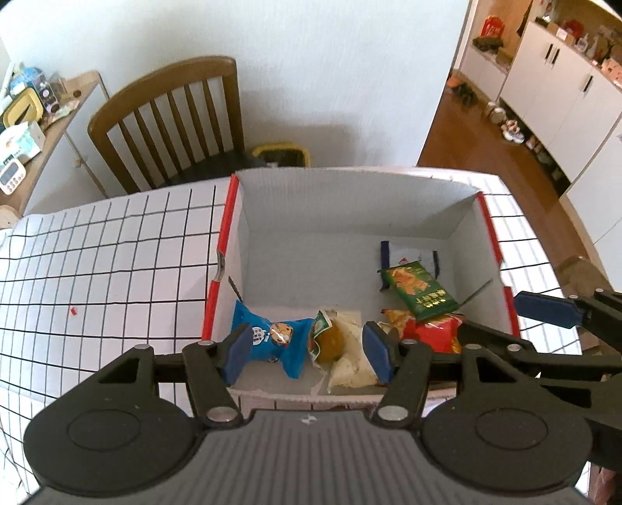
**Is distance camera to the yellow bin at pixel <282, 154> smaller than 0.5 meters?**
no

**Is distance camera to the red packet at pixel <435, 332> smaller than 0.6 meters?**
yes

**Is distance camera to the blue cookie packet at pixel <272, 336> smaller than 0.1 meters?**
no

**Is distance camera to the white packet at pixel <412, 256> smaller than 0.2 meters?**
no

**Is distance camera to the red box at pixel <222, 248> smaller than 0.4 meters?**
yes

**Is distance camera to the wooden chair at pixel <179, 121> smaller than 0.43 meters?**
no

